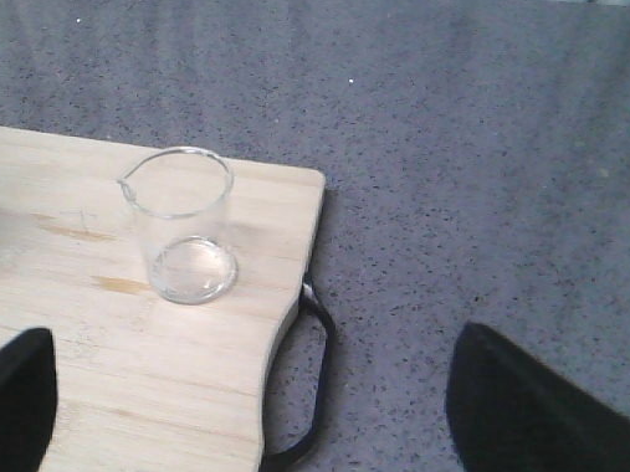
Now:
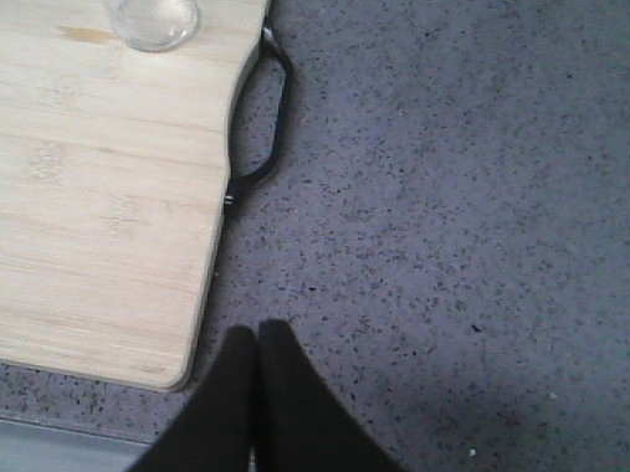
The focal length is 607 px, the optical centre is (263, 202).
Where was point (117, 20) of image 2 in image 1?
[154, 271]
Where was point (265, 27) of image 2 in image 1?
[305, 284]
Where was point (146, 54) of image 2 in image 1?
[179, 306]
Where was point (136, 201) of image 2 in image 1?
out of view
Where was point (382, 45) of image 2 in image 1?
[429, 307]
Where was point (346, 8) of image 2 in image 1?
[387, 268]
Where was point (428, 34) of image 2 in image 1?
[477, 298]
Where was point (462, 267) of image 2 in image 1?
out of view
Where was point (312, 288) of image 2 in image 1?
out of view
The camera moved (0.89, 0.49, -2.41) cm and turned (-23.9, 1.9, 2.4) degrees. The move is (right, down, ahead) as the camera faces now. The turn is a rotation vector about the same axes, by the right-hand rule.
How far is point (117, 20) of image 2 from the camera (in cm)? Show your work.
Match in image 1: (154, 271)
Lens distortion: small
With the camera's turn undone = (154, 271) rotated by (23.9, -1.9, -2.4) degrees = (126, 17)
Shift in x = 126 - 117 = 9 px, too small to triangulate
Depth ≈ 30.6 cm
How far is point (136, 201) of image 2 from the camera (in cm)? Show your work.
Match in image 1: out of view, so can't triangulate
Depth ≈ 27.5 cm
